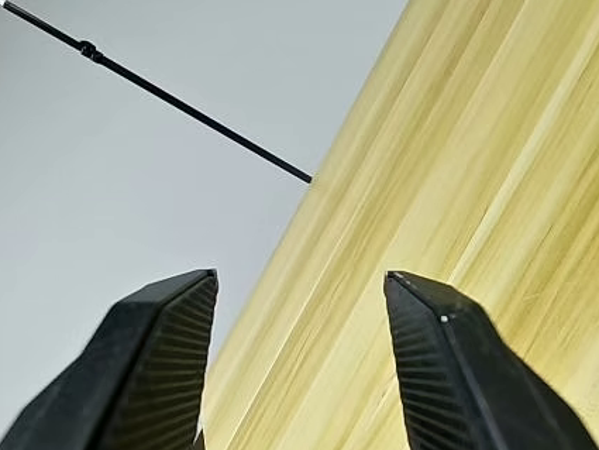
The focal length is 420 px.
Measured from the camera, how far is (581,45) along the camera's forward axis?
0.410m

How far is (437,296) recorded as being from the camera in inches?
2.97

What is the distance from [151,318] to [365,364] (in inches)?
16.75

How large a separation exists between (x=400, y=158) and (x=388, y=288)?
561 millimetres

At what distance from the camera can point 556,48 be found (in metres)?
0.440

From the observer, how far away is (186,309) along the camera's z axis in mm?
79

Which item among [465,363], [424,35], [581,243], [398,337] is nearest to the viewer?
[465,363]

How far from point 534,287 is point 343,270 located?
1.047 ft

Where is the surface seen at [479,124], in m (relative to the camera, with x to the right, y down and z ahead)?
(0.207, -0.114, 0.494)

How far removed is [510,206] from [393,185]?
0.763ft

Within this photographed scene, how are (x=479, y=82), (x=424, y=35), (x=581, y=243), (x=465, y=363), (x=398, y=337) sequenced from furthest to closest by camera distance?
(x=424, y=35) → (x=479, y=82) → (x=581, y=243) → (x=398, y=337) → (x=465, y=363)

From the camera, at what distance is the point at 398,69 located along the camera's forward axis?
82.7 cm

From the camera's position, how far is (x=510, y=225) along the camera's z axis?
0.376 metres

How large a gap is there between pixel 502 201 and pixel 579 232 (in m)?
0.093

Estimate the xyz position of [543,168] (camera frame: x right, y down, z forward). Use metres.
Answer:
(0.216, -0.049, 0.377)

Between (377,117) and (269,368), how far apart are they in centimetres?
48.7

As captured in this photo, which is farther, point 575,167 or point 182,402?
point 575,167

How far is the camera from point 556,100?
40.5 cm

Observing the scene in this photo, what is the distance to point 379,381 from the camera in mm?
424

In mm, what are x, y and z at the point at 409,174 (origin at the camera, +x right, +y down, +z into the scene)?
(151, -69, 587)

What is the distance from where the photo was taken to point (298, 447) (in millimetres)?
494

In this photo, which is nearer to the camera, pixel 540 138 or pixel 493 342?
pixel 493 342

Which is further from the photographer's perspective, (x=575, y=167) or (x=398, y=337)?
(x=575, y=167)
